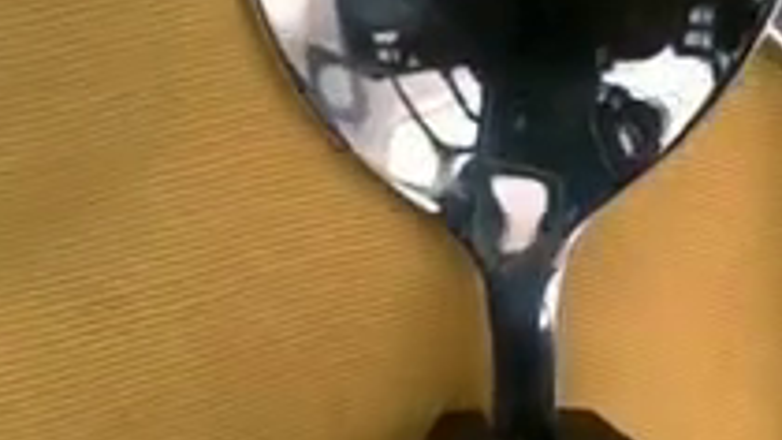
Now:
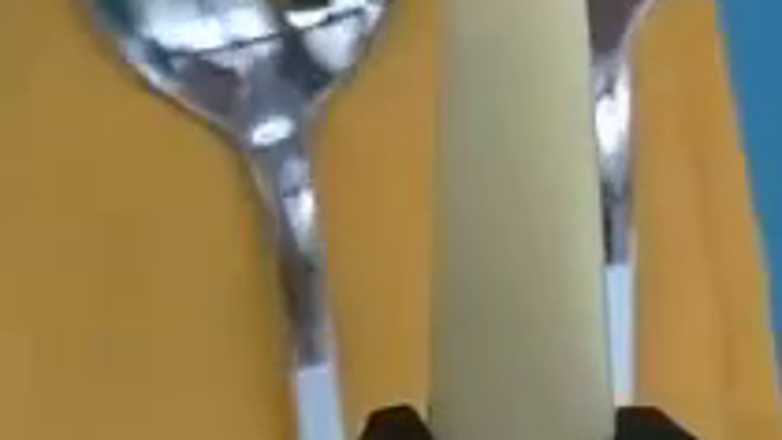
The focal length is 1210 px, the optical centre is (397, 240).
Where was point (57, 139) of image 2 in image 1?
[139, 265]
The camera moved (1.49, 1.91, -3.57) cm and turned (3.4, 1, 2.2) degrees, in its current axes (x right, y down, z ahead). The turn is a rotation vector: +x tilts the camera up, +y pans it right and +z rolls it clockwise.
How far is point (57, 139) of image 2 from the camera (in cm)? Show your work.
Same point in image 1: (139, 265)
Lens distortion: small
With the camera's turn undone = (139, 265) rotated by (-3.4, -1, -2.2) degrees = (119, 348)
Parallax in y = 348 - 139 = 209 px
Pixels from centre = 348 - 240 = 108 px
Depth = (focal length * move down - pixels from centre * move ahead) / parallax = (1210 * 1.91 - 108 * (-3.57)) / 209 = (2311.1 - (-385.56)) / 209 = 2696.66 / 209 = 12.9 cm
